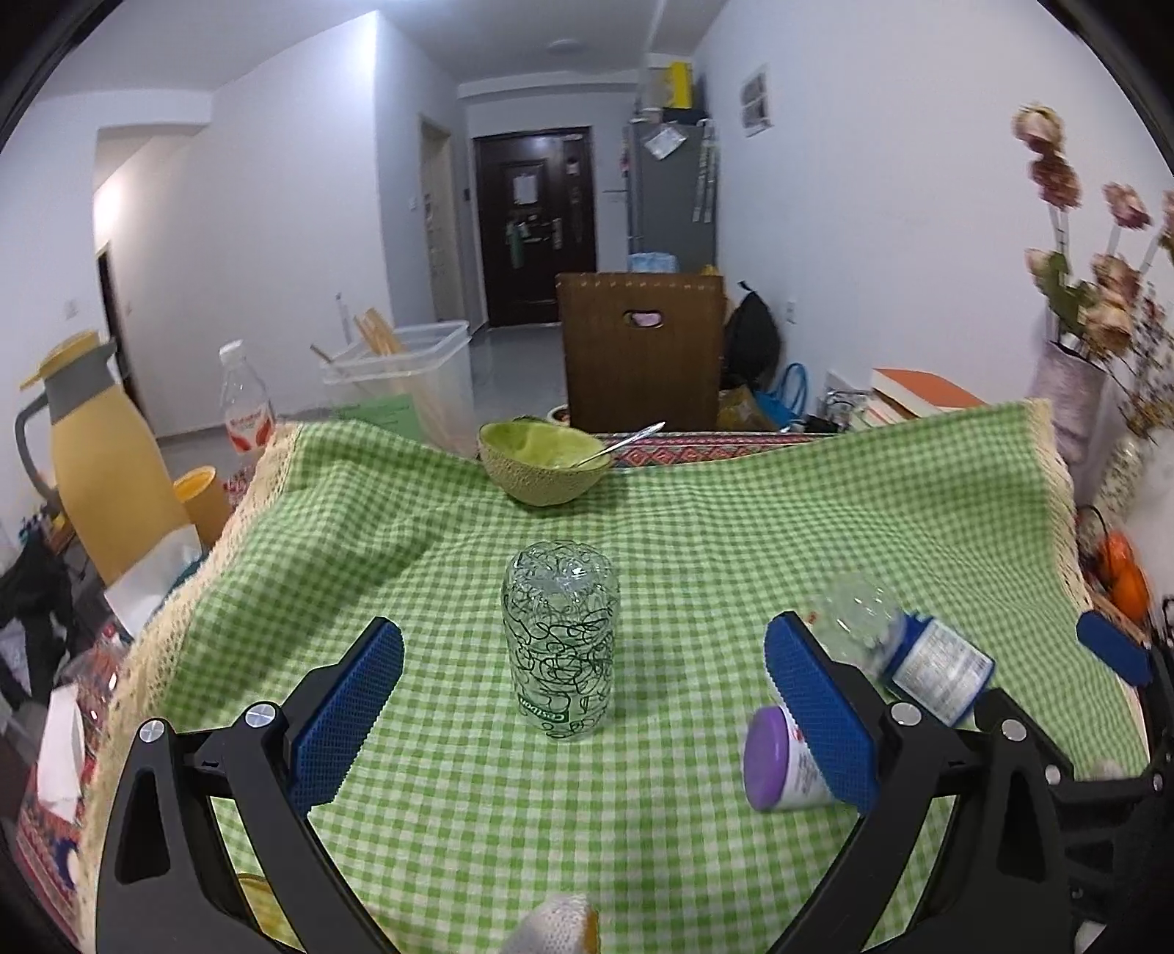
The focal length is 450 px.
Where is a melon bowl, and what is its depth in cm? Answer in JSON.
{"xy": [545, 470], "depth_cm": 41.8}
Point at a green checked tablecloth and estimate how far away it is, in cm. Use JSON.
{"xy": [698, 529], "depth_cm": 42.6}
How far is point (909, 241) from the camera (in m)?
0.790
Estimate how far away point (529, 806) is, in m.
0.217
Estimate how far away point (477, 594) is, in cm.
37.0
